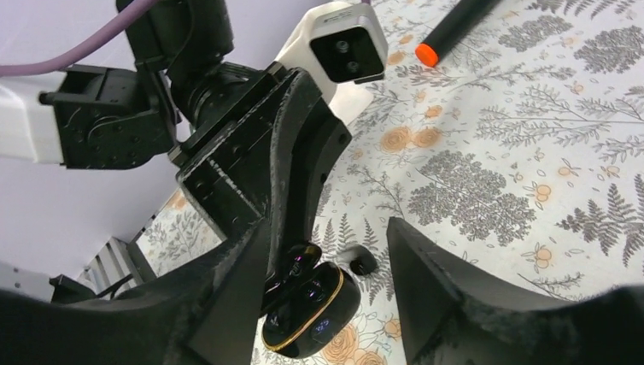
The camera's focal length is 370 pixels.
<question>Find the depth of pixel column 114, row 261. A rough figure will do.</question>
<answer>67 centimetres</answer>
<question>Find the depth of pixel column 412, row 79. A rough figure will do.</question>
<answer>50 centimetres</answer>
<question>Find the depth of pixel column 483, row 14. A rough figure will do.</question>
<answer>48 centimetres</answer>
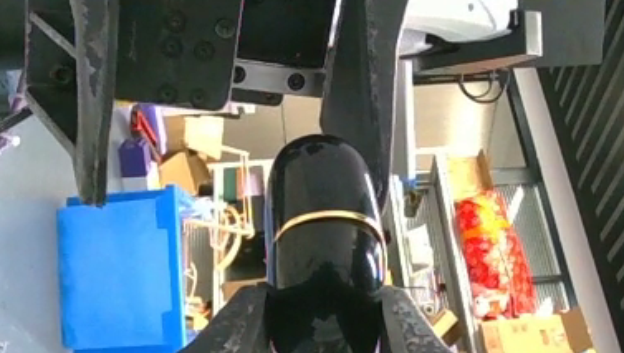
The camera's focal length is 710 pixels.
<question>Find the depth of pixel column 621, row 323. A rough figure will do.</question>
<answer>406 centimetres</answer>
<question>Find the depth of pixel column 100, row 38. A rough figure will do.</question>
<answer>16 centimetres</answer>
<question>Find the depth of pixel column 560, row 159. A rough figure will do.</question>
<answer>465 centimetres</answer>
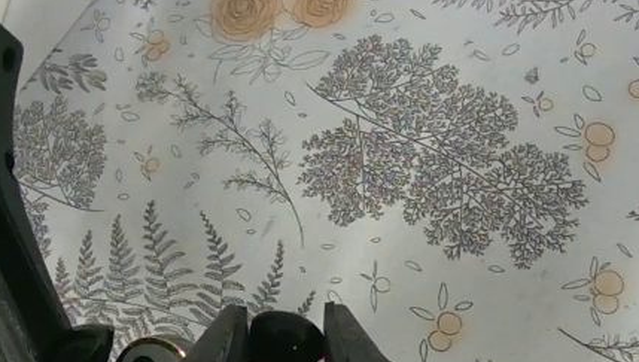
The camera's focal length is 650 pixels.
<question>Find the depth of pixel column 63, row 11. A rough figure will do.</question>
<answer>37 centimetres</answer>
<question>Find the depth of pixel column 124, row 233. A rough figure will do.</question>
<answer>31 centimetres</answer>
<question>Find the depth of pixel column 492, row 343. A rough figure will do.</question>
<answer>25 centimetres</answer>
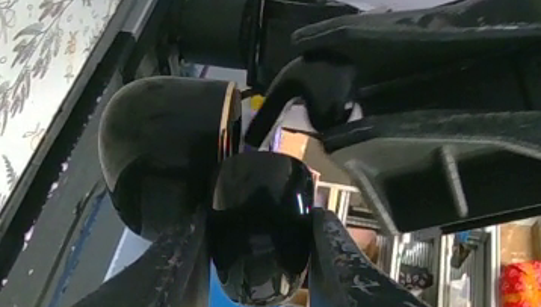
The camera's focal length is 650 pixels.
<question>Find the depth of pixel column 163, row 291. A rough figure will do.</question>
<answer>9 centimetres</answer>
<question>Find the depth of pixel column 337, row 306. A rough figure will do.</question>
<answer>9 centimetres</answer>
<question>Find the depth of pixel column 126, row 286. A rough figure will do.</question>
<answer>10 centimetres</answer>
